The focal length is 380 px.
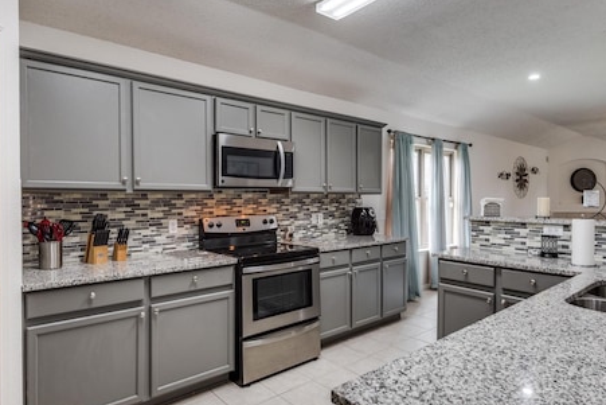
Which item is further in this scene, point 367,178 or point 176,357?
point 367,178

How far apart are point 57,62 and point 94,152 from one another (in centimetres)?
56

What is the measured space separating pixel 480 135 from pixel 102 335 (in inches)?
251

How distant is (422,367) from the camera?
3.42 ft

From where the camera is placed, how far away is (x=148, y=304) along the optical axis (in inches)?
91.3

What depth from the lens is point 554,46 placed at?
11.4 feet

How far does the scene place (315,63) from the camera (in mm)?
3595

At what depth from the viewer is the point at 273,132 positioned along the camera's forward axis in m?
3.35

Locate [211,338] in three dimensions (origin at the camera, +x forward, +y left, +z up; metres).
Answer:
(2.62, 0.64, -0.94)

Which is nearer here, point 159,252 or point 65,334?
point 65,334

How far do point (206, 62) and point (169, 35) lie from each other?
458 mm

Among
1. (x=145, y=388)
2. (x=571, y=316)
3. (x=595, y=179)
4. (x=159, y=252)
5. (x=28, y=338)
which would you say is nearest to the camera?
(x=571, y=316)

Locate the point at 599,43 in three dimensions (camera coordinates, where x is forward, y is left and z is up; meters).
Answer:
(3.41, -2.56, 1.37)

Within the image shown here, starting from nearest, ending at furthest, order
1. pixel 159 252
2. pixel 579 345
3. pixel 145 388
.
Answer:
pixel 579 345, pixel 145 388, pixel 159 252

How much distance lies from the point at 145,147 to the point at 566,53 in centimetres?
380

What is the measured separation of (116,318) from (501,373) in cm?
200

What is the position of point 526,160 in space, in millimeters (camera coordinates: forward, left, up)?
(7798, -4446, 831)

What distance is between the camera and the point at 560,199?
8.71 m

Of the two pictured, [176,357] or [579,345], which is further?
[176,357]

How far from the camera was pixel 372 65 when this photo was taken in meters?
3.83

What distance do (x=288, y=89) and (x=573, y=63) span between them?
286 centimetres

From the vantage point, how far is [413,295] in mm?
5090

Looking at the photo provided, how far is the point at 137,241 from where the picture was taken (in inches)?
112
